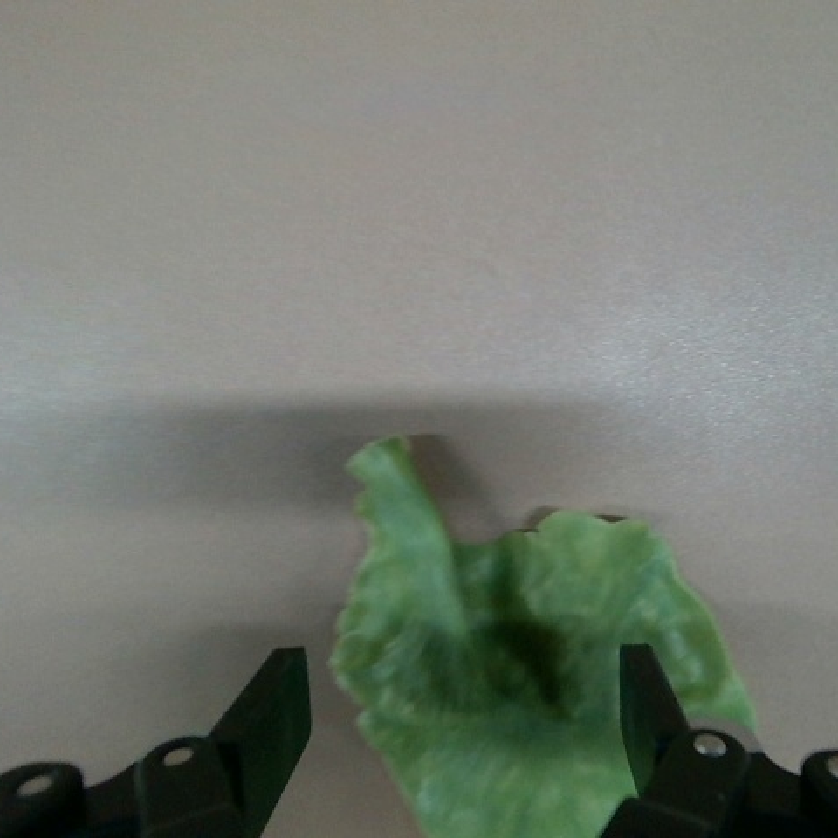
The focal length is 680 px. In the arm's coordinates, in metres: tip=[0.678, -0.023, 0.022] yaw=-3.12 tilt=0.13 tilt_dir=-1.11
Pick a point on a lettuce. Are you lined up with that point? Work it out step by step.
Lettuce: at (475, 653)
Going straight down, the gripper lands at: (471, 644)
Gap right in the image ≈ 0.001 m
Gap up in the image ≈ -0.003 m
Image right, in the arm's axes = (cos(yaw), sin(yaw)) = (cos(-3.12), sin(-3.12)) = (-1.000, -0.022)
Image up, in the arm's axes = (-sin(yaw), cos(yaw)) = (0.022, -1.000)
Move = gap right × image right + gap up × image up = 0.001 × (-1.000, -0.022) + (-0.003) × (0.022, -1.000) = (-0.001, 0.003) m
Target = tip + move = (0.678, -0.023) + (-0.001, 0.003) = (0.677, -0.020) m
Distance to move = √((-0.001)² + 0.003²) = 0.003 m
Lined up (within 0.02 m)? 0.003 < 0.02, so yes
